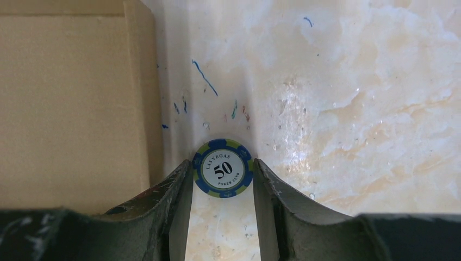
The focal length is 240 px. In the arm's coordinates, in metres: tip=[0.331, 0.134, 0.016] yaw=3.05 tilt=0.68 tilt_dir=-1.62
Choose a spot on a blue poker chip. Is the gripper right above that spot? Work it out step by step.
Blue poker chip: pixel (223, 160)
Going straight down, the gripper lands at: (224, 164)
Error right in the picture ≈ 0.000 m
Error up in the picture ≈ 0.003 m
Picture right, in the arm's axes = (cos(yaw), sin(yaw)) = (cos(3.05), sin(3.05)) = (-0.996, 0.091)
Picture up, in the arm's axes = (-sin(yaw), cos(yaw)) = (-0.091, -0.996)
Move = error right × picture right + error up × picture up = 0.000 × (-0.996, 0.091) + 0.003 × (-0.091, -0.996) = (0.000, -0.003) m
Goal = tip + move = (0.331, 0.134) + (0.000, -0.003) = (0.331, 0.131) m
Length of the move = √(0.000² + (-0.003)²) = 0.003 m
Lined up (within 0.02 m)? 0.003 < 0.02, so yes
